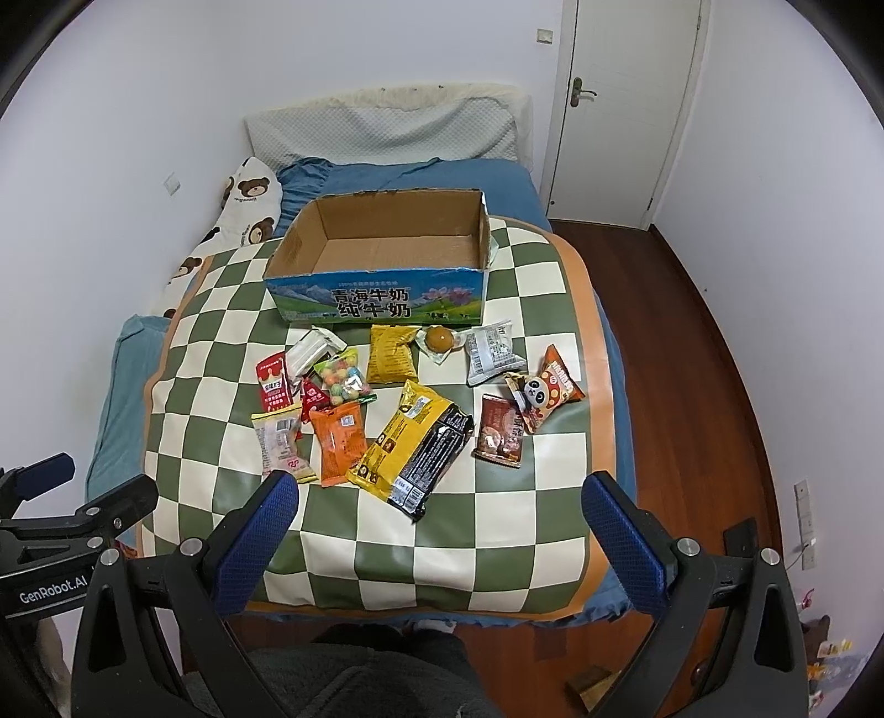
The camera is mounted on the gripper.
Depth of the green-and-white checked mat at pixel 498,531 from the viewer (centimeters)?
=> 43.3 cm
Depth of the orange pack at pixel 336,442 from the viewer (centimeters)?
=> 49.3 cm
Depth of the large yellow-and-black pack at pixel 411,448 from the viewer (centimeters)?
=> 47.8 cm
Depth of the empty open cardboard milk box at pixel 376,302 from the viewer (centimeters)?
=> 51.6 cm
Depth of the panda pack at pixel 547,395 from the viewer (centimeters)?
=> 49.6 cm
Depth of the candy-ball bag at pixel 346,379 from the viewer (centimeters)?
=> 53.1 cm
